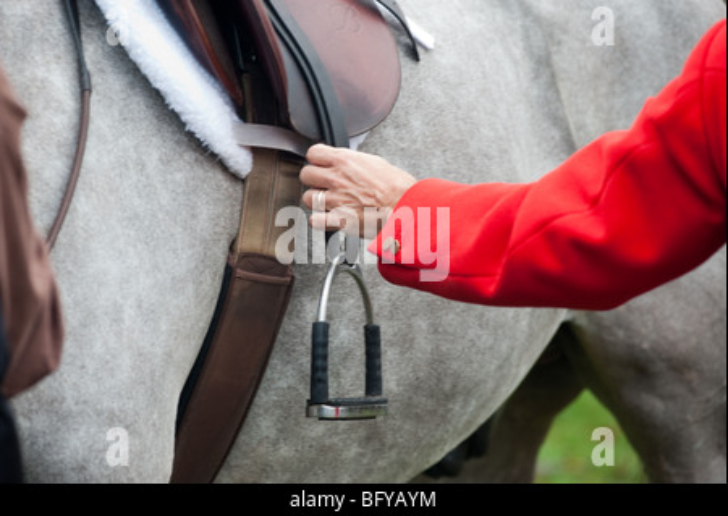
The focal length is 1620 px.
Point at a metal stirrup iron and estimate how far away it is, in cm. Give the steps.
Location: (321, 358)
Edge pixels: (342, 254), (347, 419)
Apparent size = √((347 − 342)² + (419 − 254)²) = 165 px
Actual size ≈ 15.5 cm
Distance = focal length × actual size / apparent size = 1620 × 15.5 / 165 = 152.2 cm
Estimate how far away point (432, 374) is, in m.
1.80
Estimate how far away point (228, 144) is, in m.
1.49
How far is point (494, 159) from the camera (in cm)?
183.7
